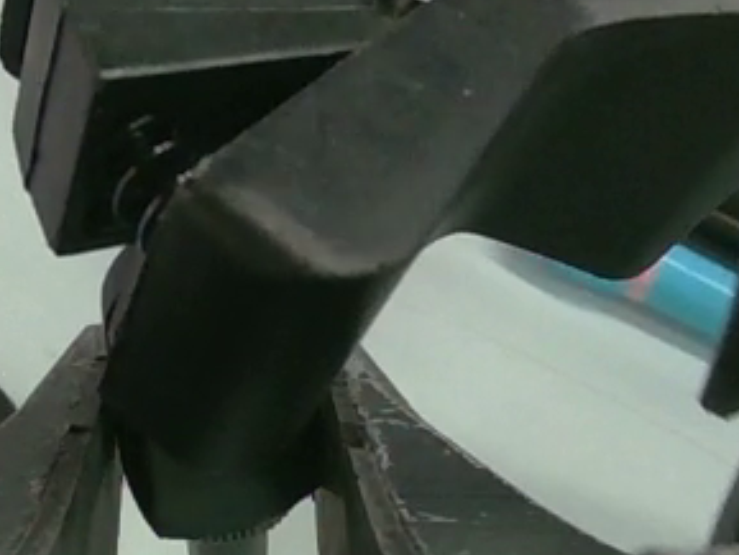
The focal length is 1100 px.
Q1. In the actual world, the surface at <14, 520> is how far from the surface at <433, 177> in cm?
A1. I get 4.1 cm.

Q2. Tell me if the surface at <418, 175> is beyond 16 cm from the camera. Return a boolean.
A2. false

Q3. Which is further off, the surface at <116, 29> or the surface at <479, 356>?
A3. That's the surface at <479, 356>.

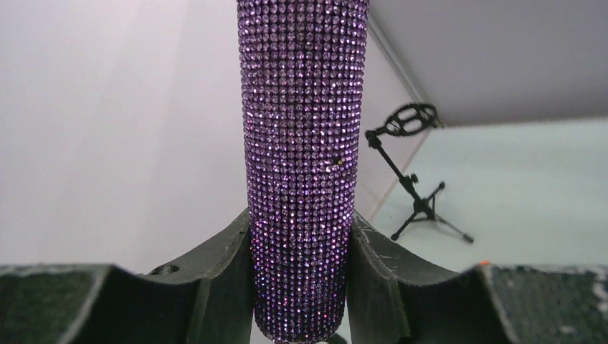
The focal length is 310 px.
Q4. In the actual world, the surface at <391, 188> is how far from the surface at <267, 302> in cm?
A4. I get 87.0 cm.

Q5. Tell me if the surface at <107, 175> is beyond 37 cm from the camera. Return a boolean.
A5. true

Q6. Which is further off, the surface at <391, 188> or the surface at <267, 302>?
A6. That's the surface at <391, 188>.

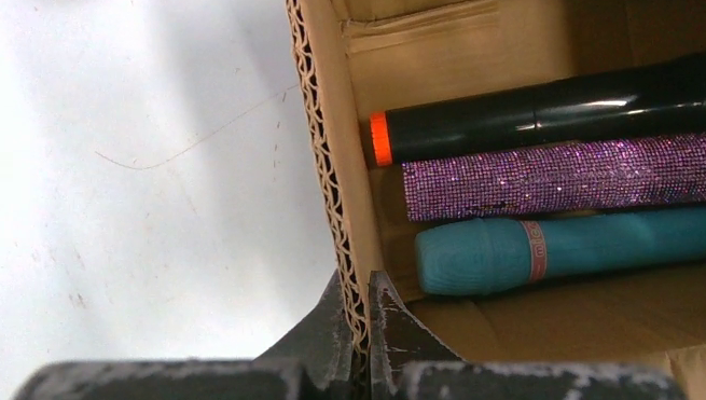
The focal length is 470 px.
Q7. In the actual world, the surface at <87, 57> is how far from the surface at <559, 161> in cm?
A7. I get 32.3 cm.

Q8. Tell me if the surface at <542, 249> is beyond 10 cm from the camera. Return a boolean.
A8. true

Q9. Which is further off, the surface at <559, 161> or the surface at <336, 178>?
A9. That's the surface at <559, 161>.

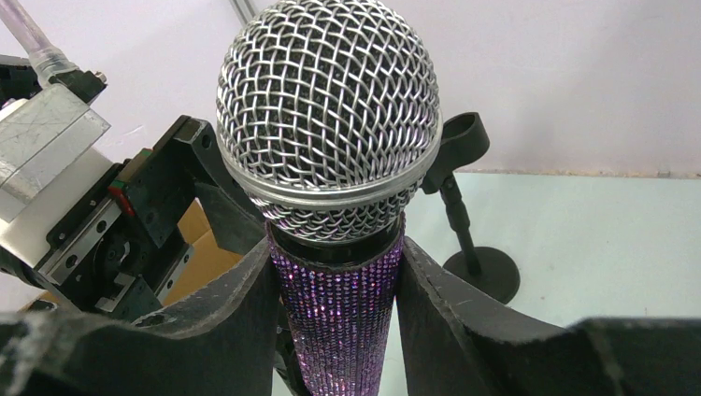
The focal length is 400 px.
Q10. In the actual world, the surface at <462, 220> is how far from the surface at <642, 68> in cm?
A10. I get 32.1 cm.

Q11. Tell me if the surface at <28, 269> is beyond 10 cm from the camera. Return a boolean.
A11. true

Q12. Which is further off, the surface at <274, 34> or the surface at <379, 247>?
A12. That's the surface at <379, 247>.

